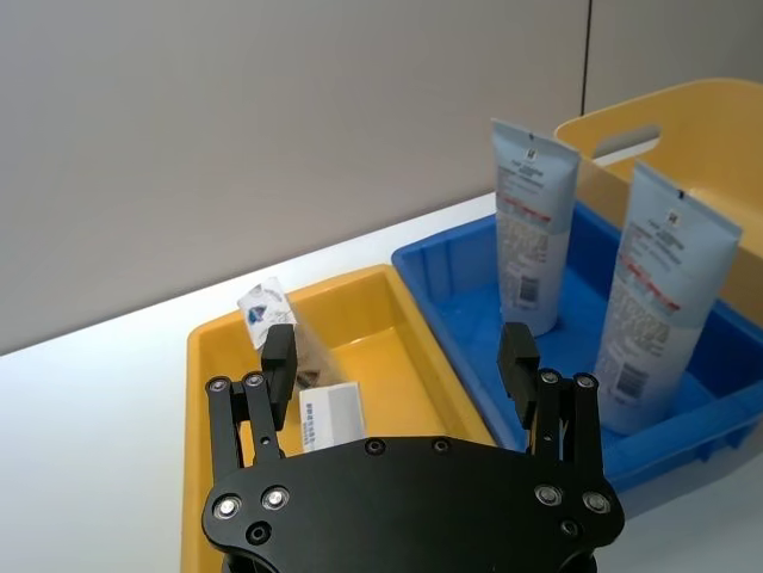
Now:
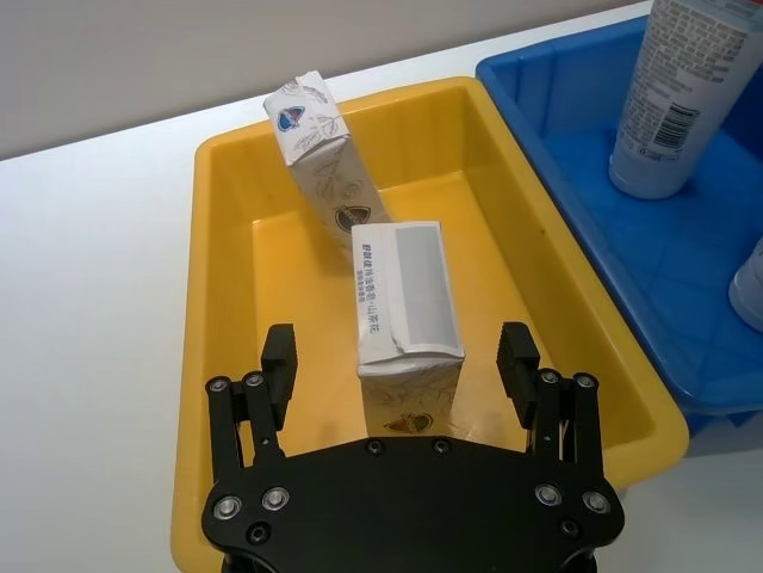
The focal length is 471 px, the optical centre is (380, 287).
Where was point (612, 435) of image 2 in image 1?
hidden
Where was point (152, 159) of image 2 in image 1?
[148, 340]
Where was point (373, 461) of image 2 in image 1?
on the gripper
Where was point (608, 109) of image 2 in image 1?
[495, 271]
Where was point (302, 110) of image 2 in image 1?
[264, 308]
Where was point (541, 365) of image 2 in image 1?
hidden
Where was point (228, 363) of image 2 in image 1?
hidden
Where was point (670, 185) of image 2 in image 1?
[543, 325]
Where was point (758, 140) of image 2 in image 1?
[603, 284]
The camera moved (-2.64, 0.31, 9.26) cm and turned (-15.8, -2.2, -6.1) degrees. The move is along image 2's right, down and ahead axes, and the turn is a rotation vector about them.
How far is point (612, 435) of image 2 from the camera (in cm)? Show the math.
Match in image 1: hidden, so can't triangulate
Estimated depth ≈ 19.0 cm
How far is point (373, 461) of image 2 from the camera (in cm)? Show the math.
Match in image 1: it moves with the camera, so can't triangulate
Estimated depth ≈ 11.3 cm
